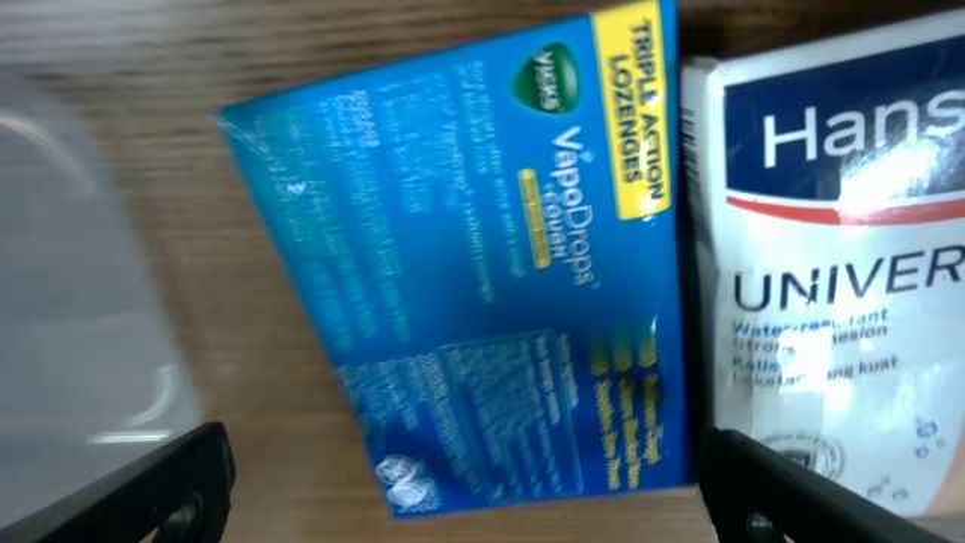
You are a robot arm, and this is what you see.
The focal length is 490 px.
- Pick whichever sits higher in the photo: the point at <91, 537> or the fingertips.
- the fingertips
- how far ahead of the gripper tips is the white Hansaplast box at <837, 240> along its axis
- 0.6 cm
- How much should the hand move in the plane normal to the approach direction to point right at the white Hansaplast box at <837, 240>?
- 6.2 cm to the right; 4.1 cm up
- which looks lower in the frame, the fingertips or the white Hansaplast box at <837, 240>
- the fingertips
